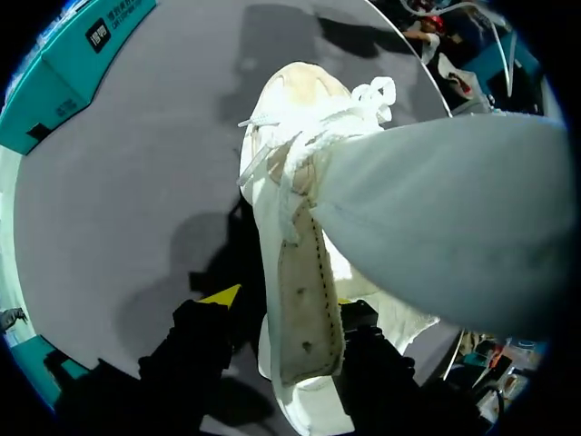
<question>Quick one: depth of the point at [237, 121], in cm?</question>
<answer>The point at [237, 121] sits 16 cm from the camera.</answer>
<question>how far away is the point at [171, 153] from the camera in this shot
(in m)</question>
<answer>The camera sees the point at [171, 153] at a depth of 0.15 m.</answer>
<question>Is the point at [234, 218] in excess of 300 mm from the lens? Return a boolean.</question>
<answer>False</answer>
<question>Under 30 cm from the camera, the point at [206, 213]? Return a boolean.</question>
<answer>True</answer>
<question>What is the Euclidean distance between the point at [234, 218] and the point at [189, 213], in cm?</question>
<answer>The estimated distance from the point at [189, 213] to the point at [234, 218] is 4 cm.</answer>
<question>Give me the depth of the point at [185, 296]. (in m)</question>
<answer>From where the picture was taken, the point at [185, 296] is about 0.14 m away.</answer>
